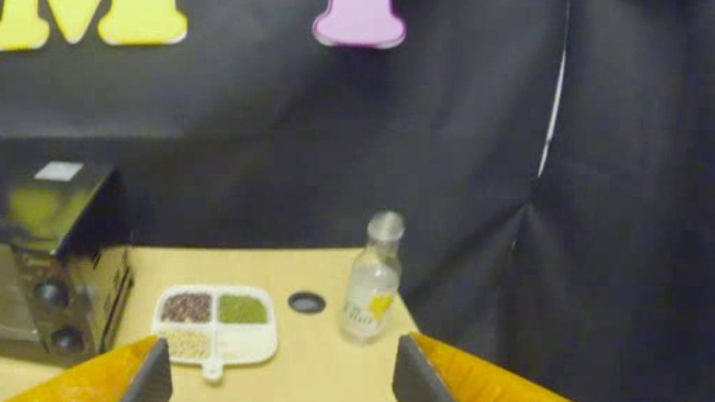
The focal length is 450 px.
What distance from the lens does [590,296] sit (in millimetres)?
779

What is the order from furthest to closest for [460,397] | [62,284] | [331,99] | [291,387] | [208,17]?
[331,99] → [208,17] → [291,387] → [62,284] → [460,397]

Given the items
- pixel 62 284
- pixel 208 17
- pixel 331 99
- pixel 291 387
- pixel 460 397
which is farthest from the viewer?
pixel 331 99

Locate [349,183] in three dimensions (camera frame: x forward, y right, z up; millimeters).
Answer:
(841, -14, 37)

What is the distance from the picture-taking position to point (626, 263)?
0.710 metres

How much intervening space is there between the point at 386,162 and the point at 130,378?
0.756m

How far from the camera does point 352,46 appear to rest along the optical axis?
2.408 ft

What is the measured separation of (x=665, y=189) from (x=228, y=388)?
74.7 cm

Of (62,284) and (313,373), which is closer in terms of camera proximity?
(62,284)

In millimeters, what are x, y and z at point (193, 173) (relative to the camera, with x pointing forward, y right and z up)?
(746, -284, 52)

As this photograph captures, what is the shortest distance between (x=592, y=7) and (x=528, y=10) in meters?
0.140

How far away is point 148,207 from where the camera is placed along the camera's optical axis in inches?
29.34

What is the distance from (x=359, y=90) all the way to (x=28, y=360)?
0.704m

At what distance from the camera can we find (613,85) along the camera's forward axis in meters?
0.715

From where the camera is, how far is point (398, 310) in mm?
649

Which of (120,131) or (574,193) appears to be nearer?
(120,131)

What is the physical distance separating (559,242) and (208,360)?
0.706 meters

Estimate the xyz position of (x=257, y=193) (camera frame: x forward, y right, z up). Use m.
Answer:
(0.798, -0.179, 0.015)

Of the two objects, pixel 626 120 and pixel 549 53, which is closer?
pixel 626 120

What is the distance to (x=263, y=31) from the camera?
2.238 ft

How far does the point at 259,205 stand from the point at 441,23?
1.686ft

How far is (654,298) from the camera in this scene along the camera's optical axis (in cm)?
64.9

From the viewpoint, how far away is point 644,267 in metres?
0.674
